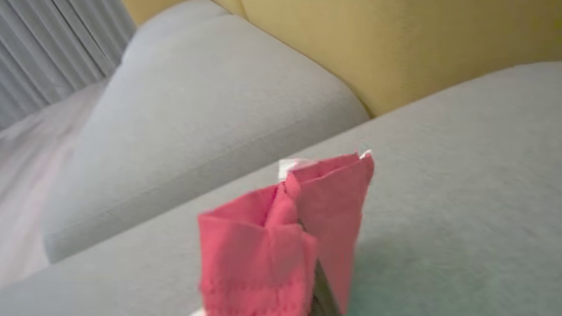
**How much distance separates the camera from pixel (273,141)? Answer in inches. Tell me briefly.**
In camera coordinates, pixel (273,141) has a depth of 18.1 in.

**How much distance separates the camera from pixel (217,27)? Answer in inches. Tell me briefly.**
In camera coordinates, pixel (217,27) has a depth of 43.3 in.

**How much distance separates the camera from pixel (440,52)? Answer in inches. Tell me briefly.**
In camera coordinates, pixel (440,52) has a depth of 16.3 in.

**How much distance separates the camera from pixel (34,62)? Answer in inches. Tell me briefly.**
In camera coordinates, pixel (34,62) has a depth of 117.8 in.

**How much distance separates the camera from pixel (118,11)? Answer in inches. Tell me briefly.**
In camera coordinates, pixel (118,11) has a depth of 119.4 in.

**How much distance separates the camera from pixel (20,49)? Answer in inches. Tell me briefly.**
In camera coordinates, pixel (20,49) has a depth of 114.7 in.

